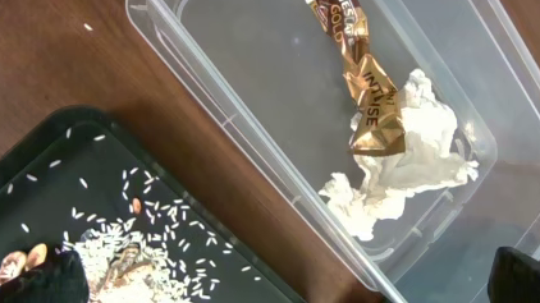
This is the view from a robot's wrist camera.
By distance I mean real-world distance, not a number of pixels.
the spot at column 348, row 186 to the spot at column 379, row 92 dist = 7.6 cm
range to the spot at column 165, row 257 = 31.5 cm
the spot at column 234, row 50 camera range = 31.7 cm
camera range to the spot at column 379, row 92 = 31.4 cm
depth at the spot at column 357, row 24 = 31.1 cm
